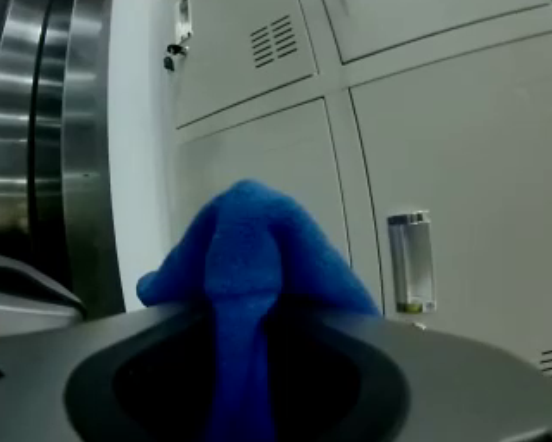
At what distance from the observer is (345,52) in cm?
26.2

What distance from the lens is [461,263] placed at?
0.241 meters

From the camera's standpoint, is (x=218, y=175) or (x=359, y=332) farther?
(x=218, y=175)

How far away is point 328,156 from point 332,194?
4.3 centimetres

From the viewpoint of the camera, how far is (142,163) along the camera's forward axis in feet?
1.377

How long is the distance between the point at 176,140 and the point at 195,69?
5.00 inches

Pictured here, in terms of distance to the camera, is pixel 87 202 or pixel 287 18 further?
pixel 87 202

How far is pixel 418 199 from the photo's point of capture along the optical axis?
0.833ft

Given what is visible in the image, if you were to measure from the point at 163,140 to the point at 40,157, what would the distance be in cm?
23.5

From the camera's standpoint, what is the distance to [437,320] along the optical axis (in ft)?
0.844

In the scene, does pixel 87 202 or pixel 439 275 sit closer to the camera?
pixel 439 275

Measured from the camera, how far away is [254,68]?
1.053ft

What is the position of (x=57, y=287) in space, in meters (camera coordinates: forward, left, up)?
(0.188, 0.190, -0.069)

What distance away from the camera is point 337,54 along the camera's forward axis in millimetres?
267

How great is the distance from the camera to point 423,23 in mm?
217

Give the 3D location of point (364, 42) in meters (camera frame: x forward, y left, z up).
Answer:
(0.250, -0.109, 0.198)

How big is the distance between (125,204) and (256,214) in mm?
383

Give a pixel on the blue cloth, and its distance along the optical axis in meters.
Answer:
(242, 246), 0.091 meters

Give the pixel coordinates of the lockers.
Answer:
[501,159]
